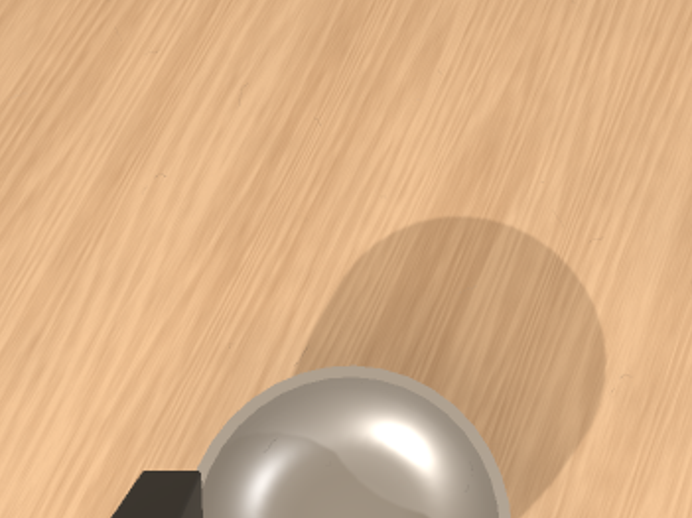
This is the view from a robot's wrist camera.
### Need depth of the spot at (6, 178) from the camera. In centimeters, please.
That's 30 cm.

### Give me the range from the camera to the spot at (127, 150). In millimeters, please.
I'd say 299 mm.

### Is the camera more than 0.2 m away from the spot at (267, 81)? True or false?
True

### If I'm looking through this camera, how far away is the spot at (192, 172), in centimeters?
I'd estimate 30 cm.

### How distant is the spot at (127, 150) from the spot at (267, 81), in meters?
About 0.05 m apart.

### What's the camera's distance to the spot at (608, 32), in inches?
12 in.

